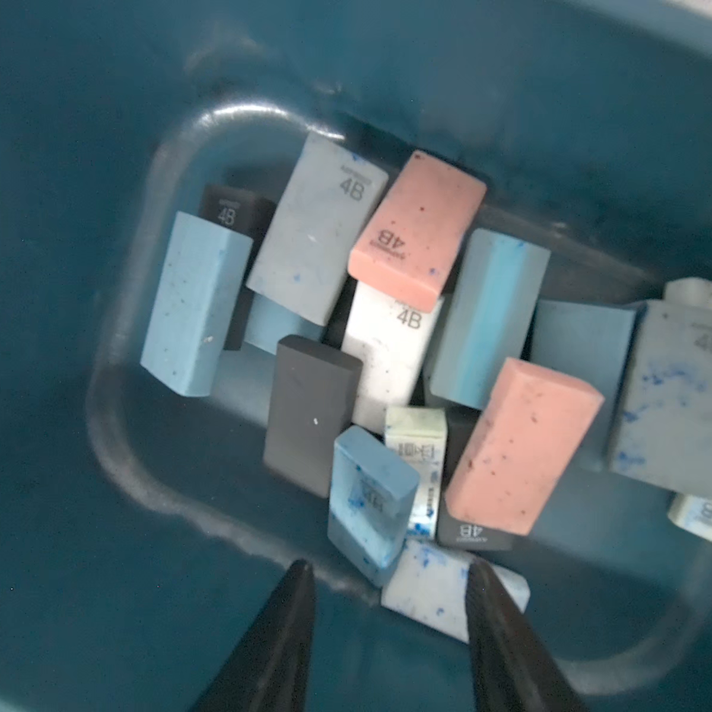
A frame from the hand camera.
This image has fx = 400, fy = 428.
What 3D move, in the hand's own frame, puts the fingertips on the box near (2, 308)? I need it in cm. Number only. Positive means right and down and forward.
[-10.3, -5.1, 3.5]
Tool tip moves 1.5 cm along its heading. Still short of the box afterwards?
Yes.
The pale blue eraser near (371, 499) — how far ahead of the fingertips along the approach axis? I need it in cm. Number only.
2.0
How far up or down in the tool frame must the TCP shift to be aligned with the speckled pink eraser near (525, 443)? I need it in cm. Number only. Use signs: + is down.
-2.2
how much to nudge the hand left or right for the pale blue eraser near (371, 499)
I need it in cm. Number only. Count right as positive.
-0.7
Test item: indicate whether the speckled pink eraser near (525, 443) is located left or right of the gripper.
right
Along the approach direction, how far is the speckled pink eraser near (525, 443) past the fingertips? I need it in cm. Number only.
2.1
